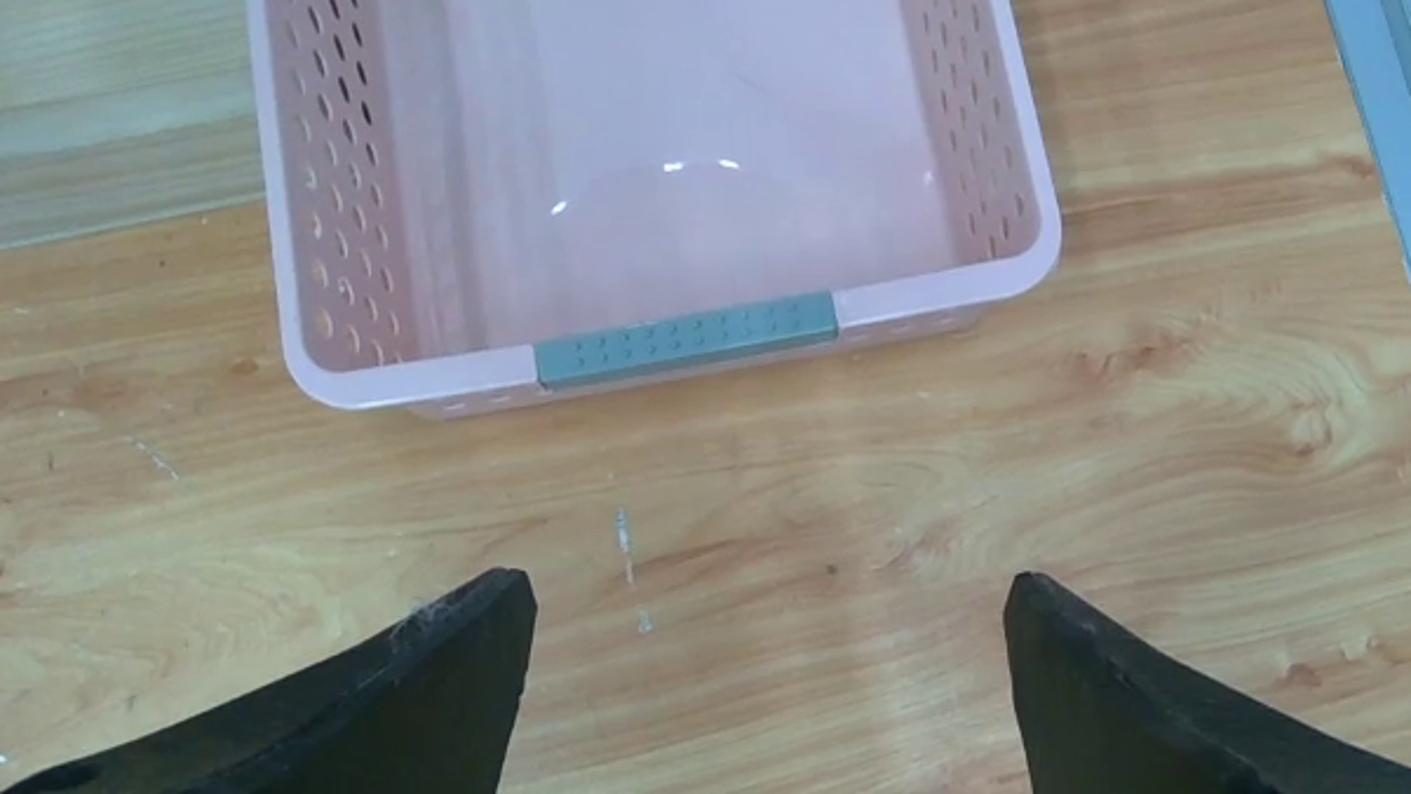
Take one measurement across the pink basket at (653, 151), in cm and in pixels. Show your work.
Actual size ~ 20.7 cm
Edges: (266, 171), (1030, 100)
Apparent size = sqrt((1030 - 266)**2 + (171 - 100)**2) = 767 px
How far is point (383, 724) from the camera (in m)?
0.100
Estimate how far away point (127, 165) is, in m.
0.318
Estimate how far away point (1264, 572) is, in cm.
34.2
